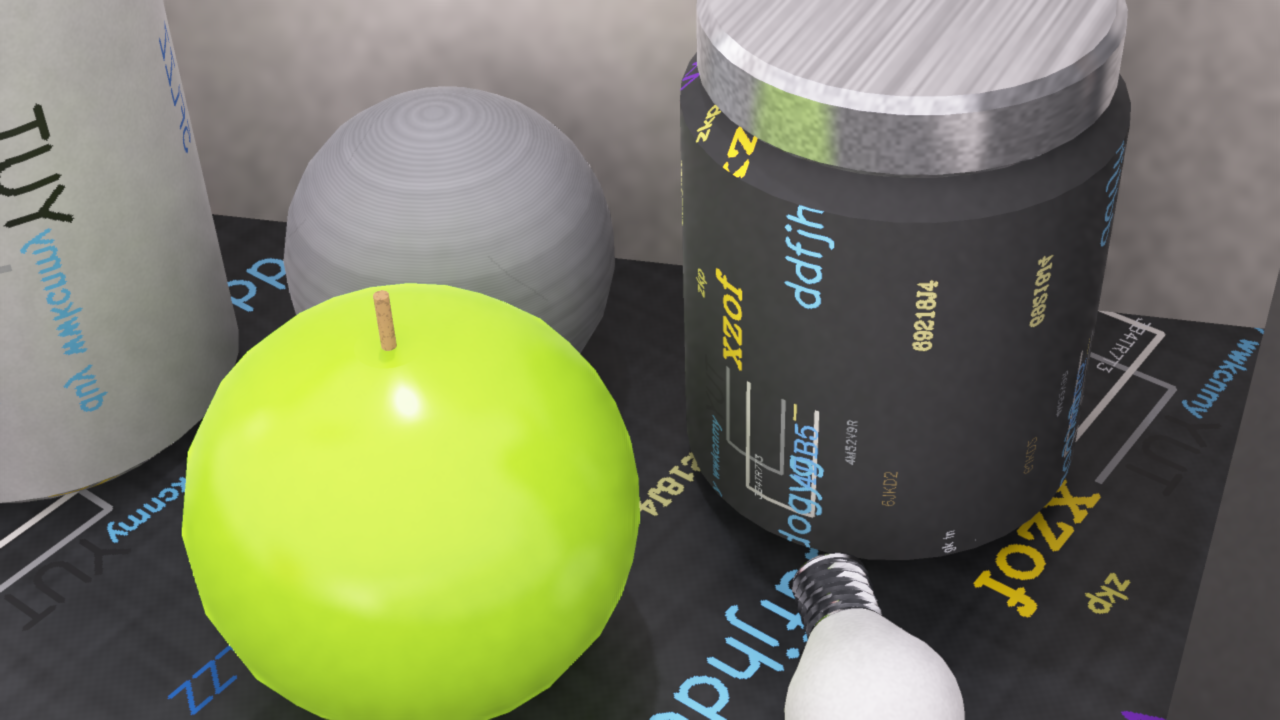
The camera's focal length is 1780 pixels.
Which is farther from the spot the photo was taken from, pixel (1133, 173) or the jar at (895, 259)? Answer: pixel (1133, 173)
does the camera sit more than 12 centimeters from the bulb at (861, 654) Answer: yes
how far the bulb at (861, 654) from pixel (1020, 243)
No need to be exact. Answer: 7 centimeters
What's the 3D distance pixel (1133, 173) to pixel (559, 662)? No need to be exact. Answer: 17 centimeters
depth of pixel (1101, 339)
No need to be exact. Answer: 39 centimeters
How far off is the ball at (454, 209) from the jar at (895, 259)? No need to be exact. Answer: 9 centimeters
